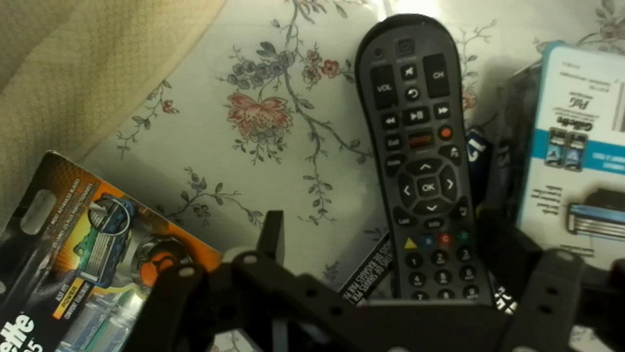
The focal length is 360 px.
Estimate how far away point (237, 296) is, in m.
0.11
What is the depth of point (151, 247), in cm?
21.4
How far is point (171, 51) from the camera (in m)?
0.20
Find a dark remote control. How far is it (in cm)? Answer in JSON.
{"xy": [406, 57], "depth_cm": 17.2}
